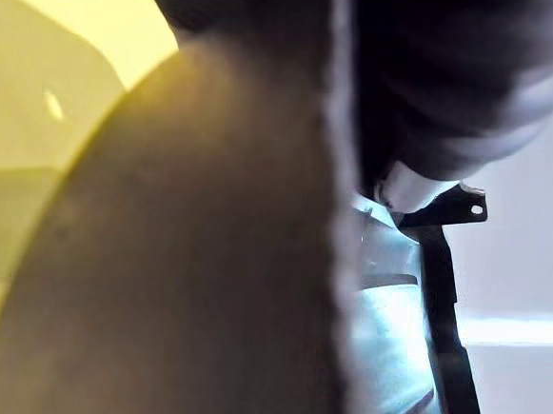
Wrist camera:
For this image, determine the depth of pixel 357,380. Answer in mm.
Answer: It's roughly 62 mm from the lens.
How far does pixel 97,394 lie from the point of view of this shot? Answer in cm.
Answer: 4.1 cm from the camera.
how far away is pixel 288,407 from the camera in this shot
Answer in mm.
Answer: 33 mm or so.
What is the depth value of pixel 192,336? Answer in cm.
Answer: Maybe 4.0 cm.
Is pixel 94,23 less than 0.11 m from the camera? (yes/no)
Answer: yes
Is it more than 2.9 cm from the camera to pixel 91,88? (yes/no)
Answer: yes
